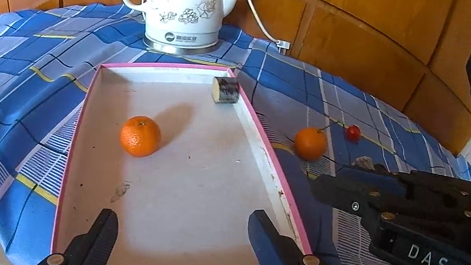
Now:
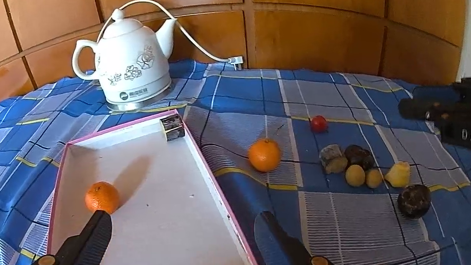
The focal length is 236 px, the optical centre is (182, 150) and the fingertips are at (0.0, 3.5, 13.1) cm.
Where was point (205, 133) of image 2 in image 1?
[254, 102]
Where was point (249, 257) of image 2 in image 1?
[299, 239]
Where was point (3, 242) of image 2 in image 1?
out of view
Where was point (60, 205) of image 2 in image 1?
[83, 131]
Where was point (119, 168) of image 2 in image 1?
[156, 109]
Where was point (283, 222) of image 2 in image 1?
[319, 213]
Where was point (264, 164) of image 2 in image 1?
[309, 152]
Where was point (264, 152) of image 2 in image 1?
[312, 141]
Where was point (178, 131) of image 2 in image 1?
[231, 90]
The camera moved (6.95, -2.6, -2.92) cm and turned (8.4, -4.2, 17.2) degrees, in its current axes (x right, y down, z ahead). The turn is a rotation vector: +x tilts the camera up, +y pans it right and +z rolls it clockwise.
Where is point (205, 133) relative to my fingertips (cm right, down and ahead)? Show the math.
Same point in image 1: (254, 102)
Lens distortion: small
Corrected for the turn = (254, 102) rotated by (-8.4, 4.2, -17.2) degrees = (259, 115)
Parallax in x = 259 - 205 = 54 px
Pixels from centre = 259 - 182 = 77 px
Depth = (focal length · move right - pixels from centre · move ahead) / parallax = (236 · 6.95 - 77 · (-2.92)) / 54 = (1640.2 - (-224.84)) / 54 = 1865.04 / 54 = 34.5 cm
Right of the camera = (x - centre x) · depth / focal length = (205 - 182) · 34.5 / 236 = 3.4 cm
Down from the camera = (y - centre y) · depth / focal length = (133 - 150) · 34.5 / 236 = -2.5 cm
Offset = (right, down, depth) - fingertips = (3.4, -2.5, 34.5) - (0.0, 3.5, 13.1) = (3.4, -6.0, 21.4) cm
Is that point where the fingertips would close? no
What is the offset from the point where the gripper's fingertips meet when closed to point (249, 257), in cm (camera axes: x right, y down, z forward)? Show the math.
Same point in image 1: (299, 239)
Lens distortion: too large to triangulate
Depth ≈ 16.7 cm
Right of the camera ≈ 5.3 cm
Down from the camera ≈ 8.4 cm
Offset = (right, down, depth) - fingertips = (5.3, 8.4, 16.7) - (0.0, 3.5, 13.1) = (5.3, 4.9, 3.6) cm
Is that point where the fingertips would close? no
